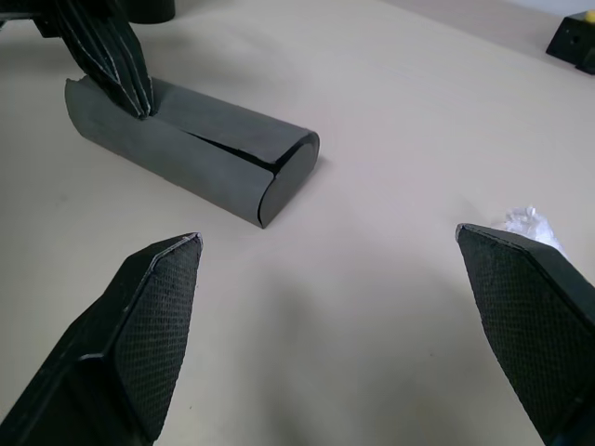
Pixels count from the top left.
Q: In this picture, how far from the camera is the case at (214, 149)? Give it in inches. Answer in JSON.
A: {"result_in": 8.2}
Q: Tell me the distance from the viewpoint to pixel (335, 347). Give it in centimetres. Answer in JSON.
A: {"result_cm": 15.8}
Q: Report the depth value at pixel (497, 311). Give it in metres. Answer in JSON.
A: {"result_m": 0.081}
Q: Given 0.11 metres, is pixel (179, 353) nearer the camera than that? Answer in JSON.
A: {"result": true}
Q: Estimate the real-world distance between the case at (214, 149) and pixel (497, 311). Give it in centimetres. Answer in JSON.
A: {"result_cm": 16.7}
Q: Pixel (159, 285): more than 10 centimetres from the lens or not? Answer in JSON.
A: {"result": false}
